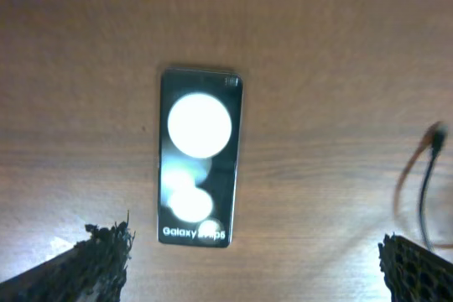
**How far would the fingers have to move in a straight line to touch the phone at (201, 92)?**
17.3 cm

